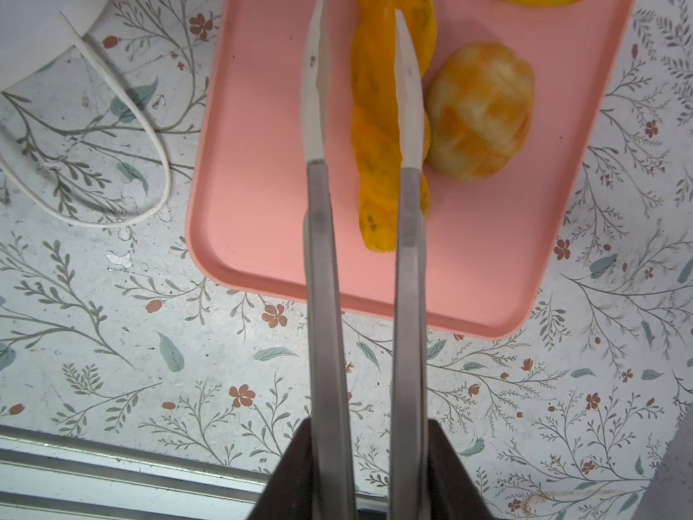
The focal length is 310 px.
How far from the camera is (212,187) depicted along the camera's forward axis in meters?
0.209

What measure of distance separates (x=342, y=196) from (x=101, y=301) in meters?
0.169

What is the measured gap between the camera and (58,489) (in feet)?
0.770

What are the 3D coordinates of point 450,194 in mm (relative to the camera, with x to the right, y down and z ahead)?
(81, -47, 234)

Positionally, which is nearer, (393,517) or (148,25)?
(393,517)

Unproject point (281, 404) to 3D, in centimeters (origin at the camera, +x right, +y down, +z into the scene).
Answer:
(-4.9, 10.6, 24.9)

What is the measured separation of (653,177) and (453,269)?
211mm

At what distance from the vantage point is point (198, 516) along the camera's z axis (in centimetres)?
25.6

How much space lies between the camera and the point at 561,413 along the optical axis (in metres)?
0.298

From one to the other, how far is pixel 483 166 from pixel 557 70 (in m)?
0.110

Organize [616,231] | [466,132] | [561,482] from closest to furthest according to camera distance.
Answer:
[466,132], [616,231], [561,482]

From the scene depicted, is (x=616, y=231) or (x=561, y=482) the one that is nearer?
(x=616, y=231)

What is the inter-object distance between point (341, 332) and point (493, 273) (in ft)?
0.698

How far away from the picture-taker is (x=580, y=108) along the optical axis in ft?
0.770

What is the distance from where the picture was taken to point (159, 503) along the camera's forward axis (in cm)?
24.8

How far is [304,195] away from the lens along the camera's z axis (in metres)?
0.219

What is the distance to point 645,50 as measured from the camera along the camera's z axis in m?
0.239

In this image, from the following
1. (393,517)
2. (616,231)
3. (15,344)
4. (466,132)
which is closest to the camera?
(393,517)

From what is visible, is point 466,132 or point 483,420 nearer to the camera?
point 466,132

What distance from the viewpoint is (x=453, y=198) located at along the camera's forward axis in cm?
23.5

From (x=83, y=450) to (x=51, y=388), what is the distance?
0.047m

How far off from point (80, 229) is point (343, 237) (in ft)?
0.536

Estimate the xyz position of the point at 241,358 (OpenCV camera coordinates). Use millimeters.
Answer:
(-76, 68, 237)
